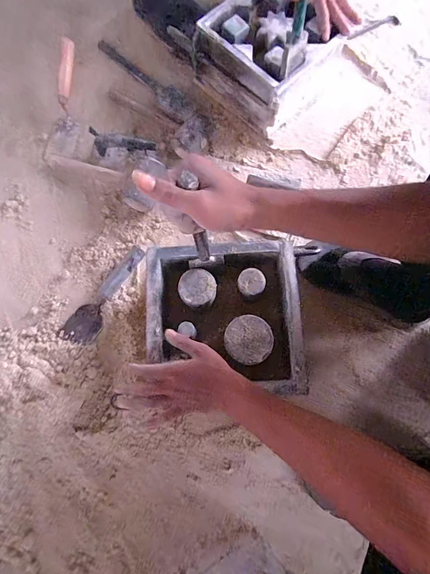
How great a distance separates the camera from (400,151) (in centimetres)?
68.2

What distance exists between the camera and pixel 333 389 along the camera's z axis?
57.8cm

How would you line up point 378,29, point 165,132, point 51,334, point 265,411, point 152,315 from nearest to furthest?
1. point 265,411
2. point 152,315
3. point 51,334
4. point 165,132
5. point 378,29

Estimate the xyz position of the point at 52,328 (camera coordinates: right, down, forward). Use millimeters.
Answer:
(-319, 80, 615)

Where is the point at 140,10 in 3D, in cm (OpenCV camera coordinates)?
(-16.9, -62.7, 70.5)

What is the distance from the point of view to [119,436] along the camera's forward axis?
54.8cm

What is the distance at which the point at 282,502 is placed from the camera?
0.537 meters

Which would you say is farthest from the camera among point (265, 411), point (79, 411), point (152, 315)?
point (79, 411)

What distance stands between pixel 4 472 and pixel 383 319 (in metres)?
0.724

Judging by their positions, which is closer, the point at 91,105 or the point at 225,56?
the point at 225,56

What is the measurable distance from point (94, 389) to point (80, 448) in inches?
3.71

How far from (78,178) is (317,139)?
0.542m

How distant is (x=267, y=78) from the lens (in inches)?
22.59

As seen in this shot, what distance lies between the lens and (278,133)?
682mm

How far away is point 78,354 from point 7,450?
0.622ft

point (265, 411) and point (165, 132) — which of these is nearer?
point (265, 411)

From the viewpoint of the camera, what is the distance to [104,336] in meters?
0.608

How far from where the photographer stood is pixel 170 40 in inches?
26.45

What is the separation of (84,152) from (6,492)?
68.2 centimetres

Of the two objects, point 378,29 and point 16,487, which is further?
point 378,29

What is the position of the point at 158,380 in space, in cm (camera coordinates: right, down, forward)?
(-7.9, 13.1, 44.3)

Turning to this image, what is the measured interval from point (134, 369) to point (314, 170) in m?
0.545

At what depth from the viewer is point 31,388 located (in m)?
0.550
